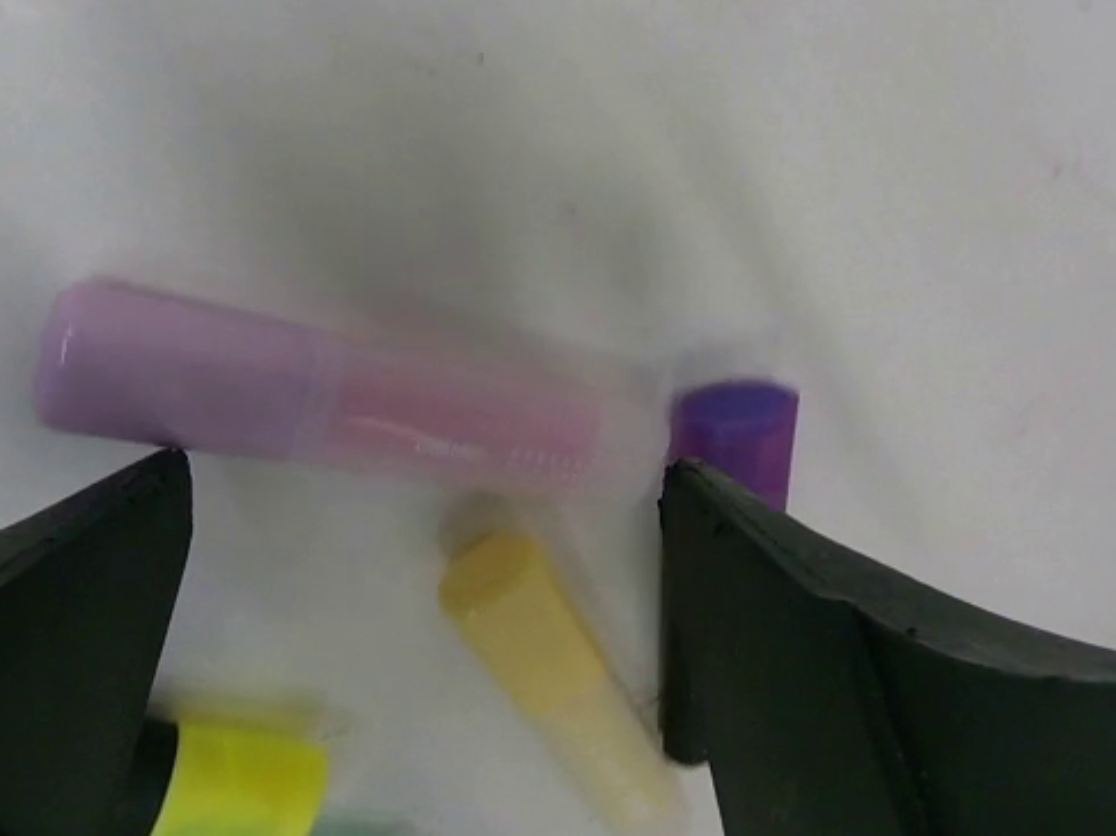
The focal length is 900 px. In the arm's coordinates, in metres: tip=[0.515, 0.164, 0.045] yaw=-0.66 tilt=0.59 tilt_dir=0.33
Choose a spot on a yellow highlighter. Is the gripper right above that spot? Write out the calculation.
Yellow highlighter: pixel (558, 676)
Spot straight below the gripper: (402, 442)
Offset right in the picture ≈ 0.033 m
Offset up in the picture ≈ -0.062 m
Picture right, in the arm's axes = (cos(yaw), sin(yaw)) = (cos(-0.66), sin(-0.66)) = (0.790, -0.613)
Picture up, in the arm's axes = (-sin(yaw), cos(yaw)) = (0.613, 0.790)
Move = offset right × picture right + offset up × picture up = 0.033 × (0.790, -0.613) + (-0.062) × (0.613, 0.790) = (-0.012, -0.069) m
New position = tip + move = (0.515, 0.164) + (-0.012, -0.069) = (0.503, 0.095) m
Distance to move = √((-0.012)² + (-0.069)²) = 0.070 m
Lined up (within 0.02 m)? 0.070 ≥ 0.02, so no
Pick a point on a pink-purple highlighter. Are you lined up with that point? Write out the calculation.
Pink-purple highlighter: pixel (326, 399)
Spot straight below the gripper: (402, 442)
Offset right in the picture ≈ -0.013 m
Offset up in the picture ≈ 0.010 m
Picture right, in the arm's axes = (cos(yaw), sin(yaw)) = (cos(-0.66), sin(-0.66)) = (0.790, -0.613)
Picture up, in the arm's axes = (-sin(yaw), cos(yaw)) = (0.613, 0.790)
Move = offset right × picture right + offset up × picture up = -0.013 × (0.790, -0.613) + 0.010 × (0.613, 0.790) = (-0.004, 0.016) m
New position = tip + move = (0.515, 0.164) + (-0.004, 0.016) = (0.511, 0.180) m
Distance to move = √((-0.004)² + 0.016²) = 0.016 m
Lined up (within 0.02 m)? 0.016 < 0.02, so yes
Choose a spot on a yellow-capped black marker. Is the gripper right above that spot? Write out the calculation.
Yellow-capped black marker: pixel (230, 784)
Spot straight below the gripper: (402, 442)
Offset right in the picture ≈ -0.036 m
Offset up in the picture ≈ -0.070 m
Picture right, in the arm's axes = (cos(yaw), sin(yaw)) = (cos(-0.66), sin(-0.66)) = (0.790, -0.613)
Picture up, in the arm's axes = (-sin(yaw), cos(yaw)) = (0.613, 0.790)
Move = offset right × picture right + offset up × picture up = -0.036 × (0.790, -0.613) + (-0.070) × (0.613, 0.790) = (-0.071, -0.033) m
New position = tip + move = (0.515, 0.164) + (-0.071, -0.033) = (0.444, 0.131) m
Distance to move = √((-0.071)² + (-0.033)²) = 0.078 m
Lined up (within 0.02 m)? 0.078 ≥ 0.02, so no
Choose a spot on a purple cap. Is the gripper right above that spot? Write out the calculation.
Purple cap: pixel (729, 440)
Spot straight below the gripper: (402, 442)
Offset right in the picture ≈ 0.070 m
Offset up in the picture ≈ -0.012 m
Picture right, in the arm's axes = (cos(yaw), sin(yaw)) = (cos(-0.66), sin(-0.66)) = (0.790, -0.613)
Picture up, in the arm's axes = (-sin(yaw), cos(yaw)) = (0.613, 0.790)
Move = offset right × picture right + offset up × picture up = 0.070 × (0.790, -0.613) + (-0.012) × (0.613, 0.790) = (0.048, -0.052) m
New position = tip + move = (0.515, 0.164) + (0.048, -0.052) = (0.563, 0.112) m
Distance to move = √(0.048² + (-0.052)²) = 0.071 m
Lined up (within 0.02 m)? 0.071 ≥ 0.02, so no
